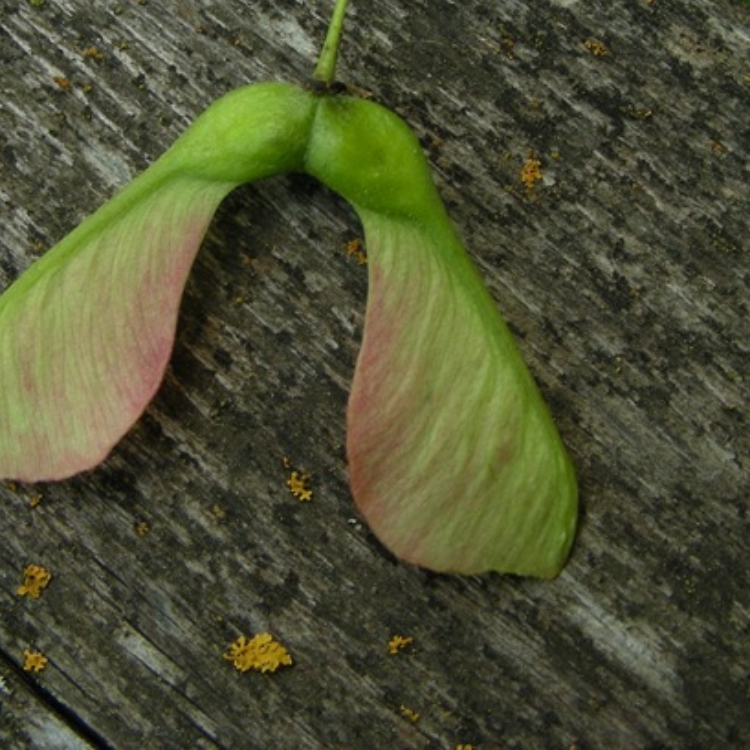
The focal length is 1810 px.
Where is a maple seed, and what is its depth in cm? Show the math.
Location: (415, 347)
Opposite edges: (33, 266), (540, 398)
Apparent size = sqrt((540 - 33)^2 + (398 - 266)^2) = 524 px
Actual size ≈ 3.4 cm
Depth = focal length * actual size / apparent size = 1810 * 3.4 / 524 = 11.7 cm
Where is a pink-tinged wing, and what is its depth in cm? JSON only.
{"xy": [105, 301], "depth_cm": 11.7}
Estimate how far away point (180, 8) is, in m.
0.13
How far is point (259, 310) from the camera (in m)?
0.12
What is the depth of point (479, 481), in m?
0.11
